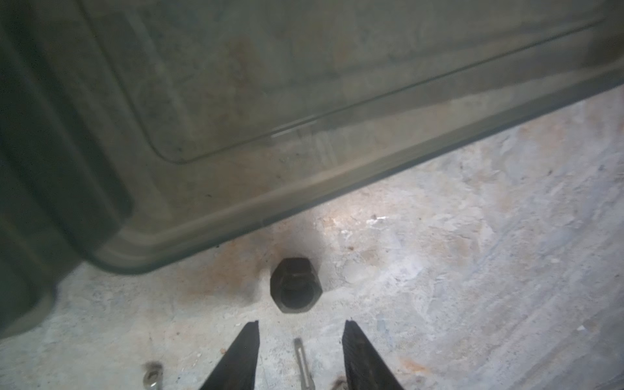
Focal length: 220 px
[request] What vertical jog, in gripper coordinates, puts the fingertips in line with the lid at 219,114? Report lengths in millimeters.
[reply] Up: 80 mm.
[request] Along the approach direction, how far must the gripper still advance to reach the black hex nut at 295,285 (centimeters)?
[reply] Approximately 0.8 cm.
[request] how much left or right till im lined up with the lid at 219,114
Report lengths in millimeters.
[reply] Left: 28 mm.
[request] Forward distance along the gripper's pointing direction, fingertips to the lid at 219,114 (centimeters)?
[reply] Approximately 1.9 cm.
